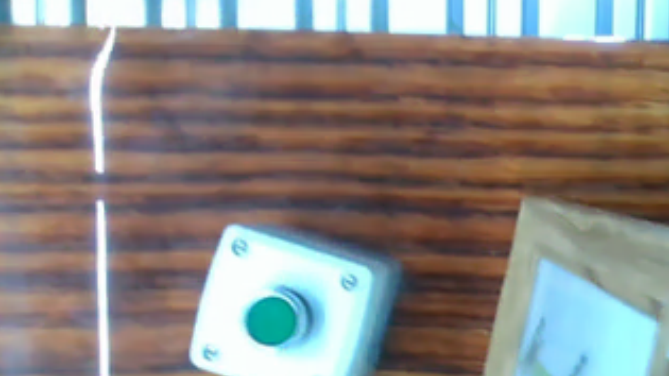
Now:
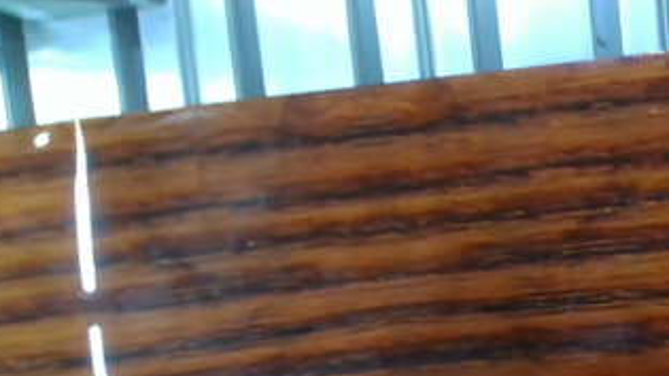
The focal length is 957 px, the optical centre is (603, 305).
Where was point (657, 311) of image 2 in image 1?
[467, 194]
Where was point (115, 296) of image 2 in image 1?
[124, 140]
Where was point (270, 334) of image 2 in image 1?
[223, 177]
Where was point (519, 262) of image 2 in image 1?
[385, 153]
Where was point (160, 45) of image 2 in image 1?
out of view
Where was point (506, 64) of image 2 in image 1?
[390, 29]
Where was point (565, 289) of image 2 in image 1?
[413, 174]
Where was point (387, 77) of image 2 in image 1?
[315, 26]
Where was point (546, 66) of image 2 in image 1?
[415, 35]
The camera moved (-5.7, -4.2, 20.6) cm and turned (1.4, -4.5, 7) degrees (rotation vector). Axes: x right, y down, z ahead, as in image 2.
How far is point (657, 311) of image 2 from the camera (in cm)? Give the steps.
Match in image 1: (467, 194)
Lens distortion: small
Without the rotation = (467, 194) rotated by (-1.4, 4.5, -7) degrees = (532, 231)
Shift in x = 532 - 657 = -125 px
Pixels from centre = 532 - 603 = -71 px
Depth = (focal length × move right - pixels from centre × move ahead) / shift = (957 × (-5.7) - (-71) × 20.6) / (-125) = (-5454.9 - (-1462.6)) / (-125) = -3992.3 / (-125) = 31.9 cm
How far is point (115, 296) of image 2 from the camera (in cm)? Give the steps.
Match in image 1: (124, 140)
Lens distortion: small
Without the rotation = (124, 140) rotated by (-1.4, 4.5, -7) degrees = (202, 222)
Shift in x = 202 - 115 = 87 px
Pixels from centre = 202 - 603 = -401 px
Depth = (focal length × move right - pixels from centre × move ahead) / shift = (957 × (-5.7) - (-401) × 20.6) / 87 = (-5454.9 - (-8260.6)) / 87 = 2805.7 / 87 = 32.2 cm
